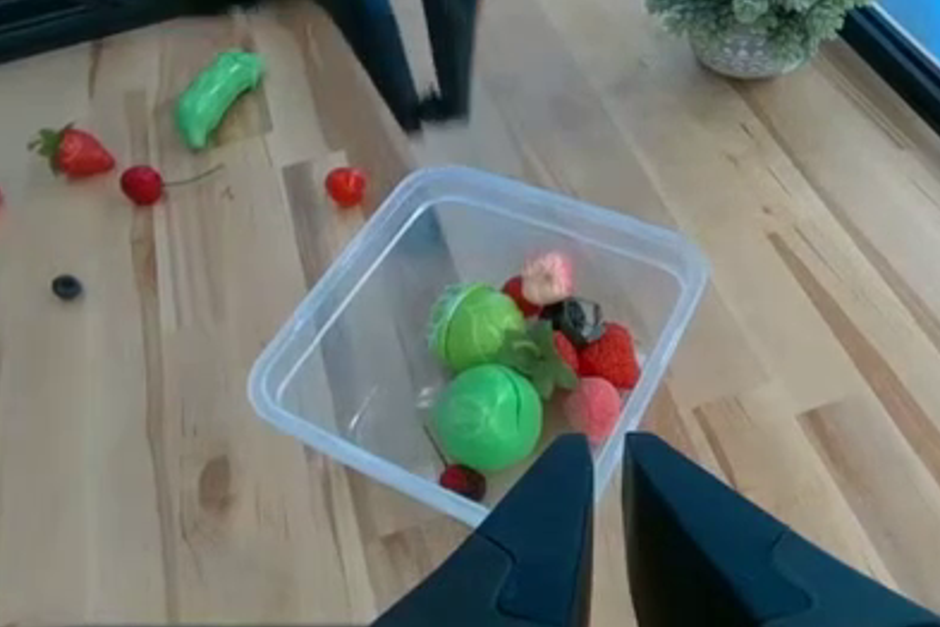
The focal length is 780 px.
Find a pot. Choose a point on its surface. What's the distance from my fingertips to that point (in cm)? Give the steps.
Where the fingertips would meet: pixel (604, 467), depth: about 10.9 cm
Pot: pixel (745, 58), depth: about 53.5 cm
Forward = object depth - fingertip depth = 53.5 - 10.9 = 42.6 cm
Right of the fingertips: about 13.8 cm
Down from the fingertips: about -20.9 cm
Distance = sqrt(forward^2 + right^2 + down^2) = sqrt(42.6^2 + 13.8^2 + (-20.9)^2) = 49.4 cm
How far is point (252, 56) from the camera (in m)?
0.60
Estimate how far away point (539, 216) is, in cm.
46.8
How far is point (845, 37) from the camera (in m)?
0.58
